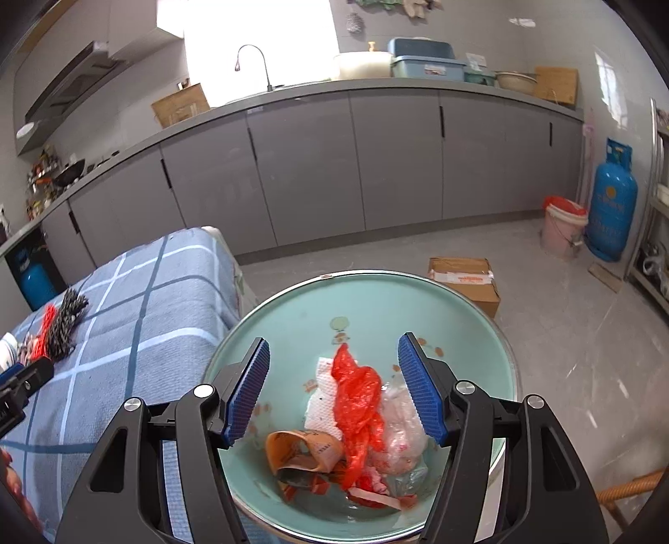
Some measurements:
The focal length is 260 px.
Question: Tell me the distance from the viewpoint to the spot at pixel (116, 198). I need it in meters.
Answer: 0.943 m

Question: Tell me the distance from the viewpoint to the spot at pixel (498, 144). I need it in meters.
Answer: 0.978 m

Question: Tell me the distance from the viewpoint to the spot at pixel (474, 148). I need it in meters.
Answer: 0.998 m

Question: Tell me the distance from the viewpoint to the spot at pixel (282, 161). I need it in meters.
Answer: 0.992 m

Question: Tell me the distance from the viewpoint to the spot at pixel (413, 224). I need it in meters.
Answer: 1.215 m

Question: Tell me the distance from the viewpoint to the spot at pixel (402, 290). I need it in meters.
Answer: 0.229 m

